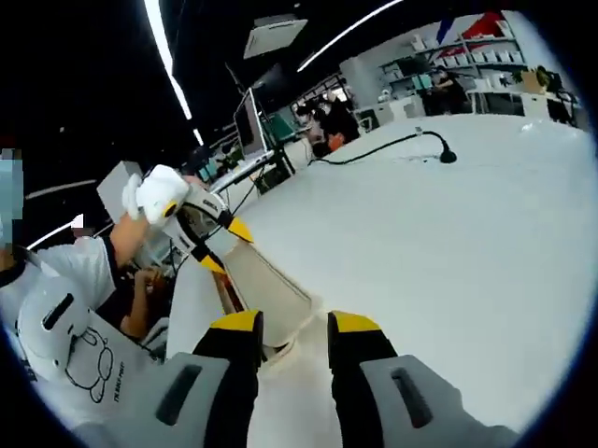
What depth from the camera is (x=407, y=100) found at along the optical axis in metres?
2.567

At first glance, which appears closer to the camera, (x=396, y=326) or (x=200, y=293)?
(x=396, y=326)

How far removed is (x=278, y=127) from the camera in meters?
1.691

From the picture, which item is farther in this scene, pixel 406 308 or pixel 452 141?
pixel 452 141

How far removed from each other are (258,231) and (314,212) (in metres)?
0.134

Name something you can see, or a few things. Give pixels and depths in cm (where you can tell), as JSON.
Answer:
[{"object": "case", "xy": [266, 289], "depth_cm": 20.7}, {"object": "black cable", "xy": [383, 147]}]

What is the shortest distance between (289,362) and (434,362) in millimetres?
120

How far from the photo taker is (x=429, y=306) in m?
0.124

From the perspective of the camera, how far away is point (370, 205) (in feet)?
0.987

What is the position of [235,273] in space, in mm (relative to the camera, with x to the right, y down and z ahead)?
(-87, 72, 266)

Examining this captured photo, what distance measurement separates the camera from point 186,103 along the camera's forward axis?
3.032 metres

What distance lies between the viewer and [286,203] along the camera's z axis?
49.6 cm

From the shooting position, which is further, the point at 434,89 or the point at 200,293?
the point at 434,89

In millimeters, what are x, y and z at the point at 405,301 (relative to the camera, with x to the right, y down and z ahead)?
(93, 67, 140)

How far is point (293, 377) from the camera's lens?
0.416 ft

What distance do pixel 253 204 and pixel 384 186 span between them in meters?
0.435

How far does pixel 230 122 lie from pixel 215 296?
5786 mm

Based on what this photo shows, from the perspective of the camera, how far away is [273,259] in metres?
0.306
